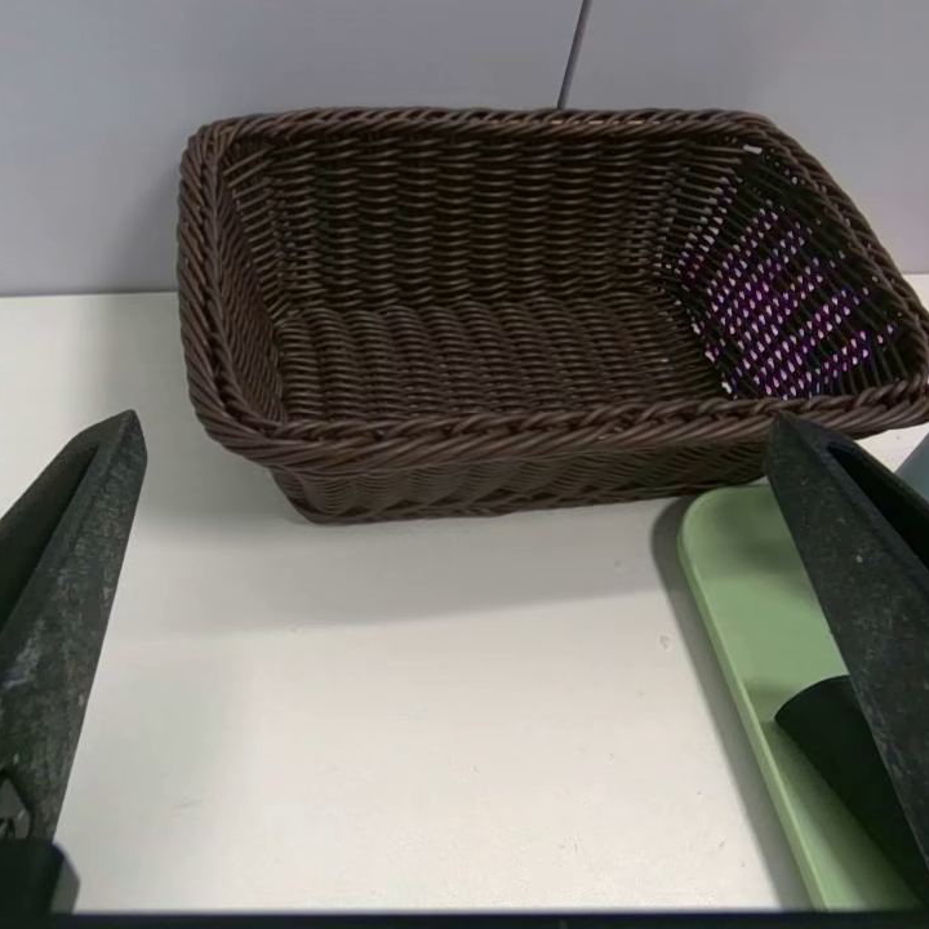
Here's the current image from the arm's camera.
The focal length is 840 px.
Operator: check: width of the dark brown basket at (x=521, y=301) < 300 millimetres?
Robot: yes
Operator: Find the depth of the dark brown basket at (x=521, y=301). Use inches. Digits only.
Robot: 18
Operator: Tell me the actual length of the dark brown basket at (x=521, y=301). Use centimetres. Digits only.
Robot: 30
